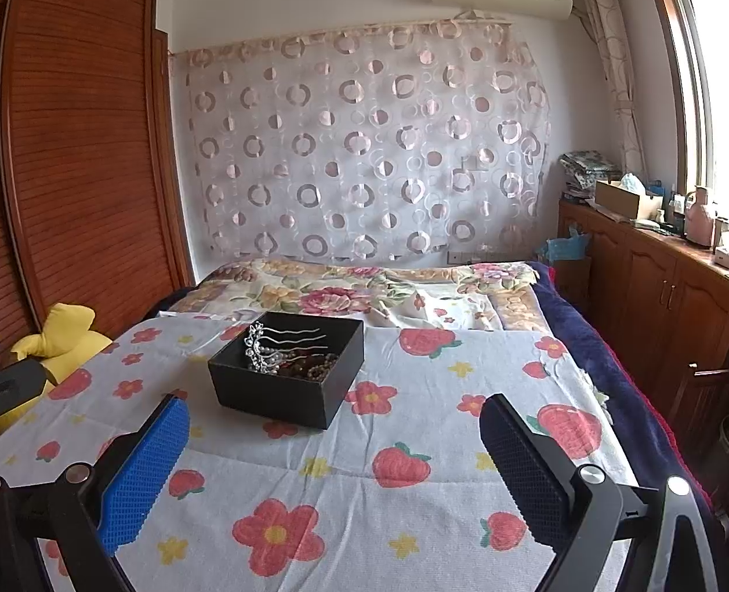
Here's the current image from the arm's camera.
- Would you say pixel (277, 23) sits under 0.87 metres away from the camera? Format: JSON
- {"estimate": false}
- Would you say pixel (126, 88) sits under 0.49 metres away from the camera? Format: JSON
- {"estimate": false}
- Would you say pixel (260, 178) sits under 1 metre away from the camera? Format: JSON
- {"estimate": false}
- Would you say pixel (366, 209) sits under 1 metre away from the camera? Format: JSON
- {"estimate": false}
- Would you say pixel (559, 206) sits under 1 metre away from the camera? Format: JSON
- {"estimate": false}
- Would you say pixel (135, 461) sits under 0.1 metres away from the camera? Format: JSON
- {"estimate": true}
